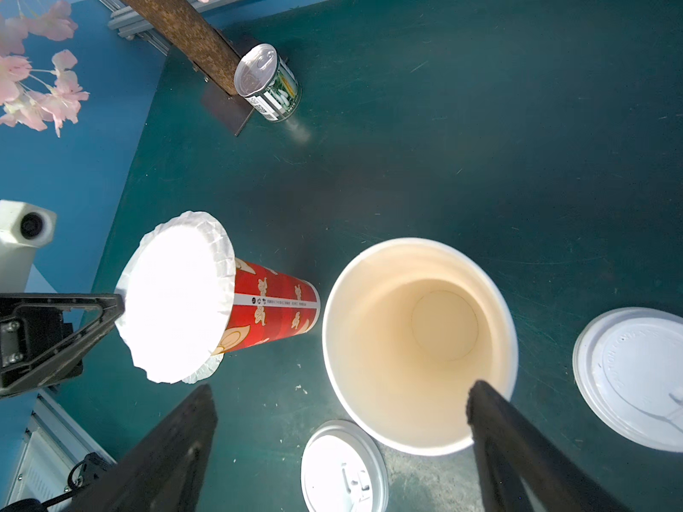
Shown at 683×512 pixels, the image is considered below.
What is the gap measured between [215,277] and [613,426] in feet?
1.02

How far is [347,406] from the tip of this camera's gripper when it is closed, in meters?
0.05

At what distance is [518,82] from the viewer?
0.30 m

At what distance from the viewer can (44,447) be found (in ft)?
1.70

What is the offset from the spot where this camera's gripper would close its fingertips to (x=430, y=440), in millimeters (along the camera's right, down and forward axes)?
(41, 29, 34)

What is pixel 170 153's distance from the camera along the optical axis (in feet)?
1.75

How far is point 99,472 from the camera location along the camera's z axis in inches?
16.69

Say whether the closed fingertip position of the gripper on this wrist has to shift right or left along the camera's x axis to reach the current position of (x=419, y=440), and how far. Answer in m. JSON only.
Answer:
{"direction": "right", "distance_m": 0.036}

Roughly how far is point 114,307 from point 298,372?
202 mm

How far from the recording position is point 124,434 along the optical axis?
0.45 m

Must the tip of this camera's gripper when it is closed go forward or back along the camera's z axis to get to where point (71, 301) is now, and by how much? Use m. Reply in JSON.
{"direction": "forward", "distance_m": 0.104}

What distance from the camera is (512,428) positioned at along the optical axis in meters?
0.08

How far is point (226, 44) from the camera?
0.42 metres

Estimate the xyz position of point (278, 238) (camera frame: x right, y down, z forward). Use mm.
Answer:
(-88, -24, 392)

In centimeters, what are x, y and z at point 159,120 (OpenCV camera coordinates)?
(-37.9, -26.2, 57.3)

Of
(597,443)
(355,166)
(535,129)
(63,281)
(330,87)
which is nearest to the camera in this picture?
(597,443)

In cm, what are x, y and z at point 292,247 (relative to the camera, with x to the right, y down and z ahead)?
(-6.6, -1.2, 37.9)

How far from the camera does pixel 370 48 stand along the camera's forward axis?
38.6 centimetres

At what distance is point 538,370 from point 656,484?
90 mm

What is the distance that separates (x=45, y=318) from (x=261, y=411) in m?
0.24

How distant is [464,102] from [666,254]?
8.59 inches

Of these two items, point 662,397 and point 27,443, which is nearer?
point 662,397

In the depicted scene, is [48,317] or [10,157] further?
[10,157]

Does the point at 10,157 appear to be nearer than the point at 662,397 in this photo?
No

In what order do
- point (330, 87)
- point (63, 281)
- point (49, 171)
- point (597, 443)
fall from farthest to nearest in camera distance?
point (63, 281)
point (49, 171)
point (330, 87)
point (597, 443)

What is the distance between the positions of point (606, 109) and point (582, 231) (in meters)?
0.11

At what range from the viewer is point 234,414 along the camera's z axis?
1.216ft
